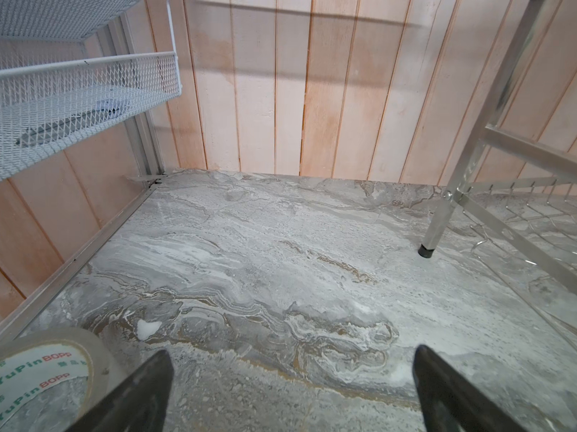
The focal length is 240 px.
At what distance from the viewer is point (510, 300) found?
0.841ft

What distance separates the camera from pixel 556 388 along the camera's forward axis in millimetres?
189

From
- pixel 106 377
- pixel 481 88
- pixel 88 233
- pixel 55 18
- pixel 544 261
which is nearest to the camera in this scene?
pixel 106 377

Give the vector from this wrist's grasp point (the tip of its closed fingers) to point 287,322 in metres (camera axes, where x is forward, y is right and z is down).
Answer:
(0.133, -0.002, 0.041)

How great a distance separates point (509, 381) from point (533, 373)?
27 mm

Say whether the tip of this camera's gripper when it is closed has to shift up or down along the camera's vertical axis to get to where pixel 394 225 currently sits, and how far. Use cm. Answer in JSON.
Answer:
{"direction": "up", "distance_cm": 4.0}

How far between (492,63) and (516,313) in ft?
1.194

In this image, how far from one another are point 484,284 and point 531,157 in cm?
15.0

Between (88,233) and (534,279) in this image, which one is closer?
(534,279)

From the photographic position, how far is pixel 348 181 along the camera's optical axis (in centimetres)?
45.3

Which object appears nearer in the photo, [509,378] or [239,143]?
[509,378]

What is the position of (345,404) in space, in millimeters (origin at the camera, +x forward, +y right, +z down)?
(176, 43, 131)

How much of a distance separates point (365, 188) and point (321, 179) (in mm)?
81

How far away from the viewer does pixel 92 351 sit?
15.6 centimetres

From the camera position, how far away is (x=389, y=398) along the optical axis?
180 millimetres

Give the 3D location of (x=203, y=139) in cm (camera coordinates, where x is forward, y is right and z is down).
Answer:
(46.6, -16.1, -13.5)

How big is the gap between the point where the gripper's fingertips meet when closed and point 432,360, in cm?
5.0

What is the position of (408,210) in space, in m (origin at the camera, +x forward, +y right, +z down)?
(0.387, 0.193, -0.008)

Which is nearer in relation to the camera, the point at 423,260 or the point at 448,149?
the point at 423,260

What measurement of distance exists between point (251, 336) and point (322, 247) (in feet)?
0.445

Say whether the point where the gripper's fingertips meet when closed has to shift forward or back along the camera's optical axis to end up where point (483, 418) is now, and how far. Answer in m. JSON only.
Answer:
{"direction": "back", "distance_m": 0.034}

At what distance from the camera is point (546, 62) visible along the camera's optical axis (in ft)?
1.254

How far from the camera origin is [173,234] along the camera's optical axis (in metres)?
0.316

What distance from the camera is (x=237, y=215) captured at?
355 millimetres

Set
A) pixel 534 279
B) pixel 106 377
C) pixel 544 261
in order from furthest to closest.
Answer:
pixel 534 279
pixel 544 261
pixel 106 377

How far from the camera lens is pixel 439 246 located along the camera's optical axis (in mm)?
321

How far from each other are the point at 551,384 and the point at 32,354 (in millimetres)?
388
